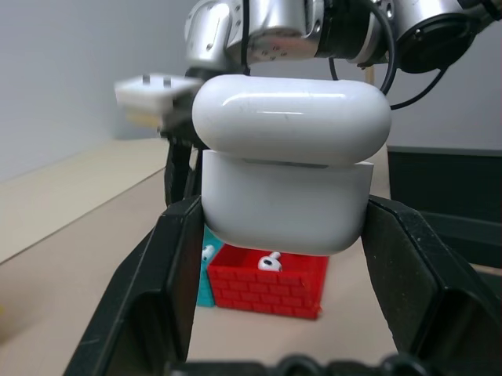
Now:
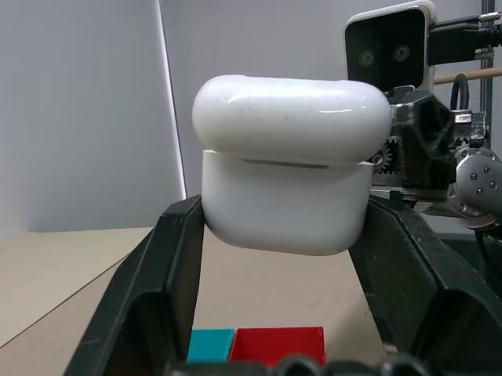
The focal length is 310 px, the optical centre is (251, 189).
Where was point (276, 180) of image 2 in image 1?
moved
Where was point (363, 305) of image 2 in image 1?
[384, 180]
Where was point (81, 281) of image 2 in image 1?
[148, 168]
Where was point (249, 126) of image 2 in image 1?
moved
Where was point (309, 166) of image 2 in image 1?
on the gripper
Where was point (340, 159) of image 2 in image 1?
on the gripper
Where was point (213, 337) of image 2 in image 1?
hidden
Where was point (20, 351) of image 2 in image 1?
[108, 207]
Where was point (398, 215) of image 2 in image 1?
on the gripper
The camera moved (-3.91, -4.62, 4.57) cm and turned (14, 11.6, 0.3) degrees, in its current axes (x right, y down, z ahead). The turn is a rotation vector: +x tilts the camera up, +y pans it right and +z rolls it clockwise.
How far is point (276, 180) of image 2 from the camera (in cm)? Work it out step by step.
In image 1: it moved, so can't triangulate
Depth by eye ≈ 8.6 cm
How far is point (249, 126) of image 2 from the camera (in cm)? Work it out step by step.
In image 1: it moved, so can't triangulate
Depth by eye ≈ 7.3 cm
